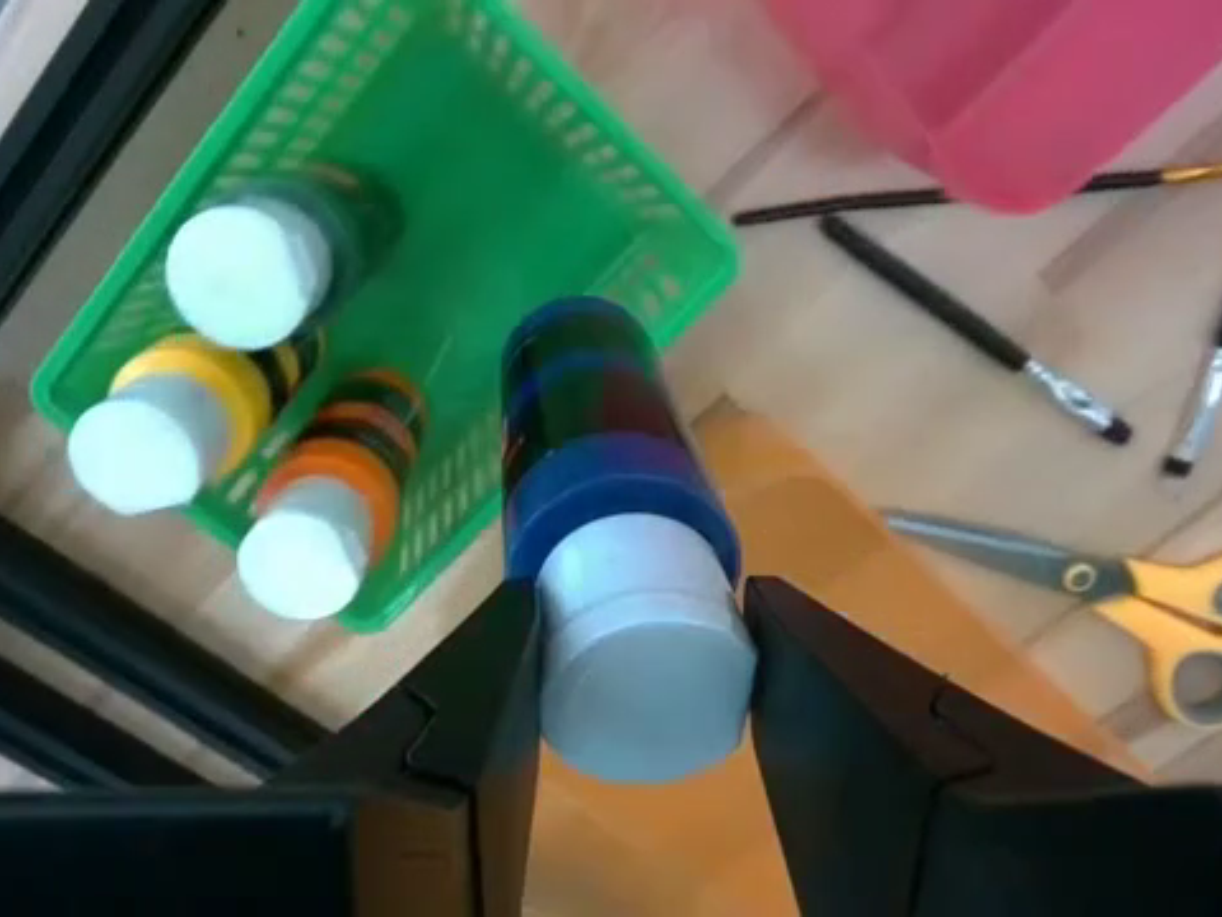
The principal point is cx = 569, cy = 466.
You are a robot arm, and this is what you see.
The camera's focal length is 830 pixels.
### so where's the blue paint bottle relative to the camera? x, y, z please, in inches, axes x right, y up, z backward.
(0.3, -0.3, -4.0)

